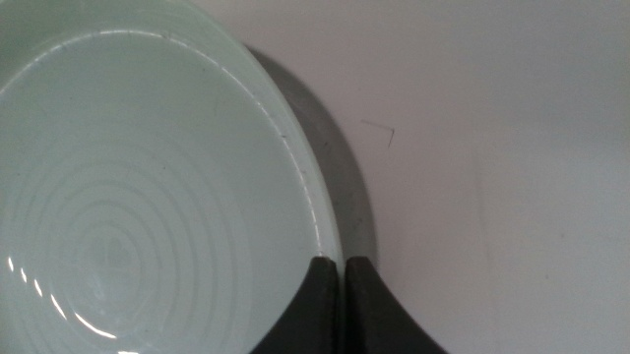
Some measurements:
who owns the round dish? can't tell from the photo
How far is the grey bowl at (167, 187) from me, looking through this camera in cm? 16.6 cm
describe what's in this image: A pale green round dish with concentric rings sits on a whitish surface, with dark gripper fingers at the bottom edge of the view.
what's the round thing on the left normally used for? holding or serving food
